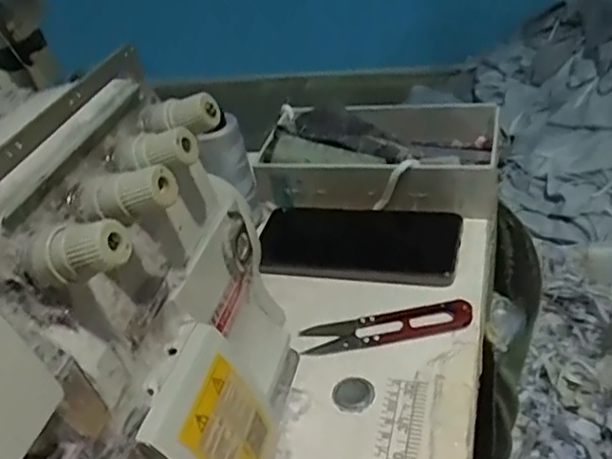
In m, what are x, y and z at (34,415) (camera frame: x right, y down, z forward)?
(-0.087, 0.060, 0.197)

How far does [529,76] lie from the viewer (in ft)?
8.126

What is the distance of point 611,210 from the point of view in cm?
171.2

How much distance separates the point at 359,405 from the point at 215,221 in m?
0.148

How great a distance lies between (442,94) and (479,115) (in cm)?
180.6

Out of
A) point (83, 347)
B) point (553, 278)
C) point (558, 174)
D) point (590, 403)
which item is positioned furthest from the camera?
point (558, 174)

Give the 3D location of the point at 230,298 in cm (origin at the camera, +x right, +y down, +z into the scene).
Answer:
(-4.5, 4.1, 36.5)

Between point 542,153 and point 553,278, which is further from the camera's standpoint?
point 542,153

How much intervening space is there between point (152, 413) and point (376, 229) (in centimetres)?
30.0

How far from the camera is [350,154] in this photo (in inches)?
21.34

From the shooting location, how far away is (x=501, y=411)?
0.519 metres

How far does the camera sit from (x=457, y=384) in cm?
38.7

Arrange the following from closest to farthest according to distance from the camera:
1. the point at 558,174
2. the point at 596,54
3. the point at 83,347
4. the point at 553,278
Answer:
the point at 83,347 < the point at 553,278 < the point at 558,174 < the point at 596,54

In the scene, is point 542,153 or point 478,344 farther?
point 542,153

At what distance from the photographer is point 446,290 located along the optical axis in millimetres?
455

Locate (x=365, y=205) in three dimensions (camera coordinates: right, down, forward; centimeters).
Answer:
(5.2, -2.1, 54.0)

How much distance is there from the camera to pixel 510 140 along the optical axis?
193.3 centimetres

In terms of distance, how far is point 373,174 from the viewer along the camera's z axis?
0.519 meters

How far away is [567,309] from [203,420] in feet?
3.078

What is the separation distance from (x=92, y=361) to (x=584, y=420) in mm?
786

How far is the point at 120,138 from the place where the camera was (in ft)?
0.903

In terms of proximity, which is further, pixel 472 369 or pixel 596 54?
pixel 596 54

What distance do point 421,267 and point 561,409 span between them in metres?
0.473
